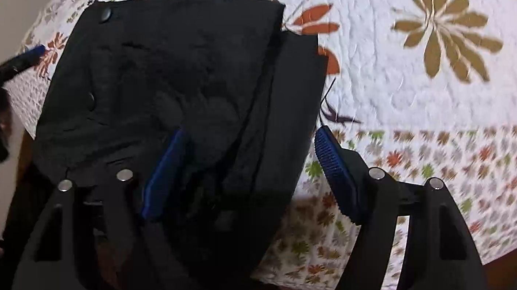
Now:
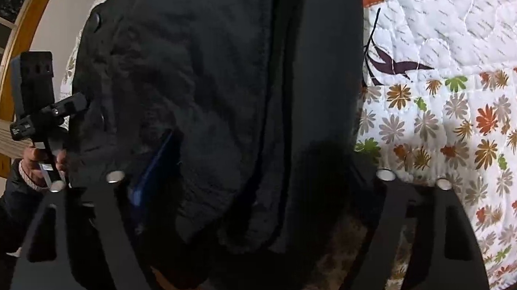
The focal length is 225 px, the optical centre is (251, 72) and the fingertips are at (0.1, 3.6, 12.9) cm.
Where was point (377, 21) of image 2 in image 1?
[331, 86]
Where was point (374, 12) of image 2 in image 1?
[331, 80]
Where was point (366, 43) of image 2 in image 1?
[321, 99]
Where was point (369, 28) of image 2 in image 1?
[325, 90]
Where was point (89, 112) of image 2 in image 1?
[75, 92]
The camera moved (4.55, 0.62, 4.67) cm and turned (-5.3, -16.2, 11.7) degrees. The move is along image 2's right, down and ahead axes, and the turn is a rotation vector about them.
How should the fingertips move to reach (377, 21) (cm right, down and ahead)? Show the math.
In image 1: (331, 86)
Lens distortion: too large to triangulate
Depth by eye ≈ 11.1 cm
Right of the camera ≈ 7.2 cm
Down from the camera ≈ -2.9 cm
Offset = (right, down, depth) - fingertips = (7.2, -2.9, 11.1) - (0.1, 3.6, 12.9) = (7.1, -6.5, -1.8) cm
Between the fingers? no
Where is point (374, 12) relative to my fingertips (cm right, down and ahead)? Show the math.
In image 1: (331, 80)
Lens distortion: too large to triangulate
Depth by eye ≈ 11.3 cm
Right of the camera ≈ 7.1 cm
Down from the camera ≈ -3.5 cm
Offset = (right, down, depth) - fingertips = (7.1, -3.5, 11.3) - (0.1, 3.6, 12.9) = (7.0, -7.1, -1.6) cm
Between the fingers? no
